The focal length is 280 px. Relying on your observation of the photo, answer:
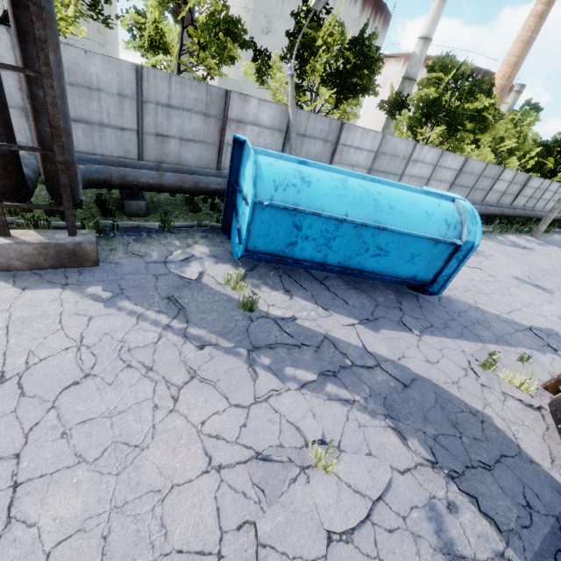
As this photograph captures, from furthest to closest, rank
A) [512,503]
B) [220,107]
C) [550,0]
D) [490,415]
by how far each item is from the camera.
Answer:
[550,0]
[220,107]
[490,415]
[512,503]

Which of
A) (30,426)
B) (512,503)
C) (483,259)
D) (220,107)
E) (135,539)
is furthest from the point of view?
(483,259)

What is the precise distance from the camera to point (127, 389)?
391cm

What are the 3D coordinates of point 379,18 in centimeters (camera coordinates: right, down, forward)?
(2544, -6751, 7238)

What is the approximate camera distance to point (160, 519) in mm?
2863

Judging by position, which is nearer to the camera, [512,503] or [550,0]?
[512,503]

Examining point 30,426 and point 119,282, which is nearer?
point 30,426

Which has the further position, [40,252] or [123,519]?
[40,252]

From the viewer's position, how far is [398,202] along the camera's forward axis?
21.7 ft

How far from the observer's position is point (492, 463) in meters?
4.23

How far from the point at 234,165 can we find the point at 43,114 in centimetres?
385

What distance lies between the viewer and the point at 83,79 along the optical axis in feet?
26.9

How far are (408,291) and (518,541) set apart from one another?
5867 mm

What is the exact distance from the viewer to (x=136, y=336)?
4.70 m

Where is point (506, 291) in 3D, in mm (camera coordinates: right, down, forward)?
(8355, 406, 10383)

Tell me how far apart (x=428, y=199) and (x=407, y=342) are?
11.8 ft

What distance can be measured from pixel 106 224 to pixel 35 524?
21.3ft

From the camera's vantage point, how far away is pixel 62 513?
2730 mm

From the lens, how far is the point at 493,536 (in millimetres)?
3455

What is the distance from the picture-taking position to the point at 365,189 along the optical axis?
6.55 m

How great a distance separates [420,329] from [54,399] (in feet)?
23.4

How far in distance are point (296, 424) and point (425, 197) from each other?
6.17 m

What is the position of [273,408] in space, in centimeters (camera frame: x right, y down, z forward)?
(-10, 191, 420)
